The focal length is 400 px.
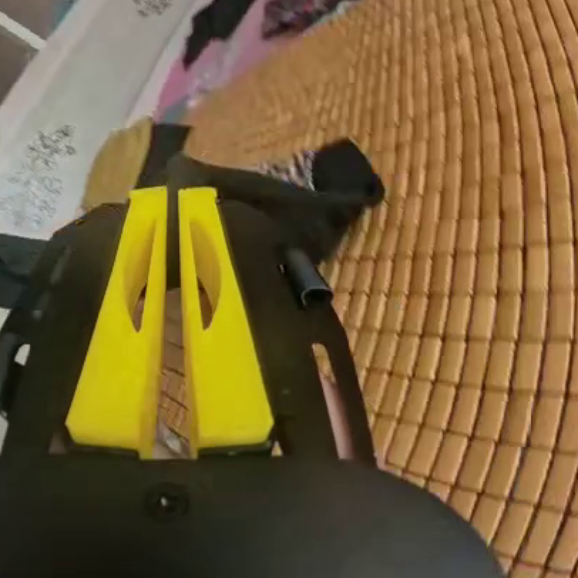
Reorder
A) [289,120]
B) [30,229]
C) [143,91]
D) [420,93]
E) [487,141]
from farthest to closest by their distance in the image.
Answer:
1. [143,91]
2. [30,229]
3. [289,120]
4. [420,93]
5. [487,141]

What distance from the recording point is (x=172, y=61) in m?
1.472

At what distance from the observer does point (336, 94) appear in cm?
65.4

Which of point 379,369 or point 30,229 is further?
point 30,229

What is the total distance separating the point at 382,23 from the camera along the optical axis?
618mm

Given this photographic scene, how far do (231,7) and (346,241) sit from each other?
1.256 m

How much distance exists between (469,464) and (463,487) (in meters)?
0.019

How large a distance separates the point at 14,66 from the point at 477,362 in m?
1.718

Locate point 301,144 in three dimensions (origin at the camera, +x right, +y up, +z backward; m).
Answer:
(0.028, 0.247, -0.670)

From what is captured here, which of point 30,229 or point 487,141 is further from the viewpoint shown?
point 30,229

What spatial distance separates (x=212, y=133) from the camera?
3.181 ft

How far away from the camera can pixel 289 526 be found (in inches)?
2.05

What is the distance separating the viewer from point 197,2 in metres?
1.537

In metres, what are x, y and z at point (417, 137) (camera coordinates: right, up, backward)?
(0.178, 0.186, -0.497)

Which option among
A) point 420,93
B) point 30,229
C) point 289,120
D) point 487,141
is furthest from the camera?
point 30,229

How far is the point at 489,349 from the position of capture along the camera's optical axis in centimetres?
35.1

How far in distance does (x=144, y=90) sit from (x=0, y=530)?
1.679 meters

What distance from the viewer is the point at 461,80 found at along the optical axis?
0.462m

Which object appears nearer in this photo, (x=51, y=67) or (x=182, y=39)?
(x=51, y=67)

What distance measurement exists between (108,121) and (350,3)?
3.394 ft

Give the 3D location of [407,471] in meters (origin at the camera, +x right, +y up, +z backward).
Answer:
(0.114, -0.167, -0.355)

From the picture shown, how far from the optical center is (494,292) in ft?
1.197

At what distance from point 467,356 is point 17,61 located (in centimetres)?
172.0
